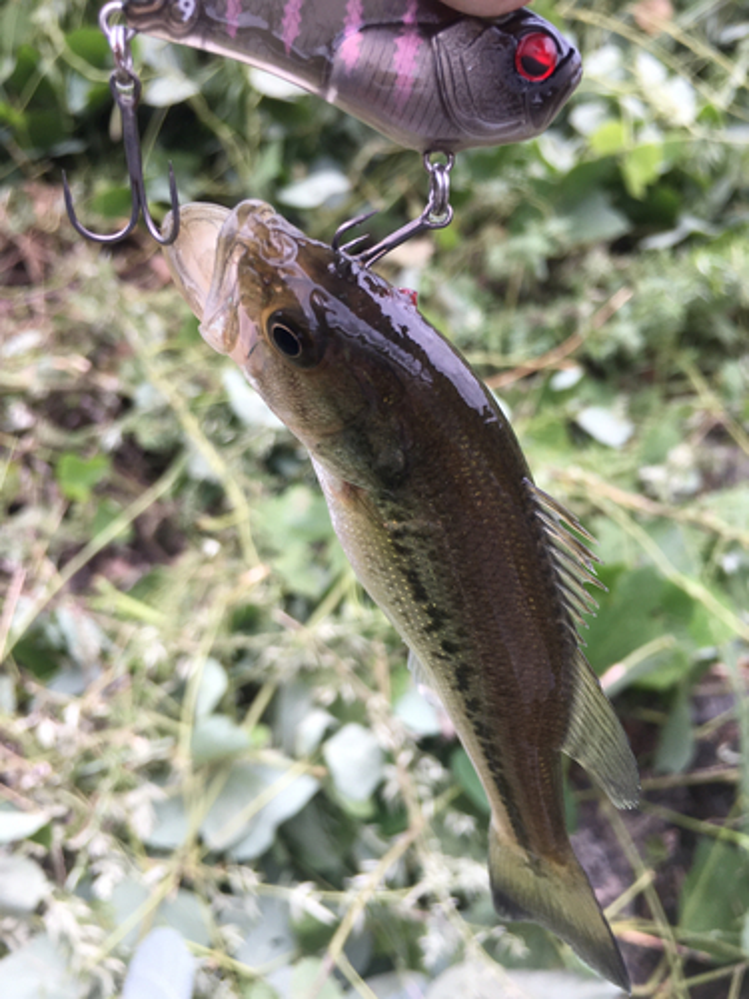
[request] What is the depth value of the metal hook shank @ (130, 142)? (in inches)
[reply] 5.1 inches
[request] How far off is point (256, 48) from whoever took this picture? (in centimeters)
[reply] 13.1 centimeters
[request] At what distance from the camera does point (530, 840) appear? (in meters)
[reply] 0.157 meters
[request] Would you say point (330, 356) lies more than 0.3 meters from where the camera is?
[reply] No
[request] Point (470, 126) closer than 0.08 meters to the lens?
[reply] No
